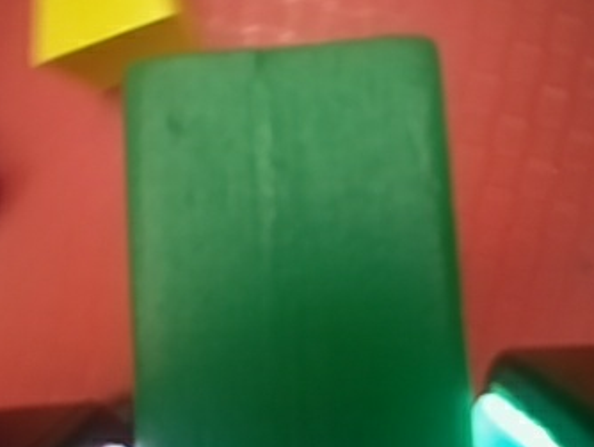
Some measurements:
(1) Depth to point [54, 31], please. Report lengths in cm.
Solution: Looking through the camera, point [54, 31] is about 10.3 cm away.
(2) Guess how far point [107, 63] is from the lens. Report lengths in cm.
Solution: In this image, the depth of point [107, 63] is roughly 11.4 cm.
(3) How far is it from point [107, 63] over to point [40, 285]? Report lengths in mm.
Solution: The segment joining point [107, 63] and point [40, 285] has a length of 58 mm.
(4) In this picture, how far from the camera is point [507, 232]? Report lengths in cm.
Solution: The camera sees point [507, 232] at a depth of 13.6 cm.
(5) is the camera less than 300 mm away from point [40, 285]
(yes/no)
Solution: yes
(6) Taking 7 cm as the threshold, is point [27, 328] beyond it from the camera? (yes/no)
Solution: yes
